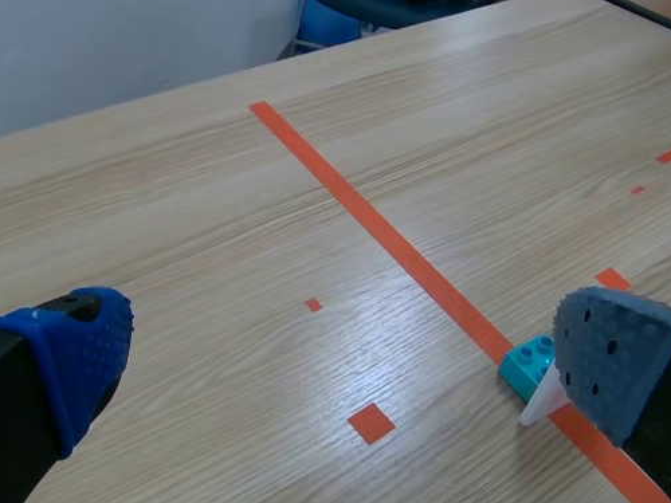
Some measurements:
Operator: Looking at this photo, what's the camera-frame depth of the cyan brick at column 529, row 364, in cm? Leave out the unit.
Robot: 30.4
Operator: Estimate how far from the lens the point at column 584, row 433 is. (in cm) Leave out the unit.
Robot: 29.8
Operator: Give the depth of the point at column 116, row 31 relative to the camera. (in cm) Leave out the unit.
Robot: 110.5
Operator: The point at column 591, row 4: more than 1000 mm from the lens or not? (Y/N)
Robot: N.
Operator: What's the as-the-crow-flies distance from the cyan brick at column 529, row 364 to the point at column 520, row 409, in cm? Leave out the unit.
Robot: 2.7
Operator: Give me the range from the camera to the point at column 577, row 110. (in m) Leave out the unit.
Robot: 0.541
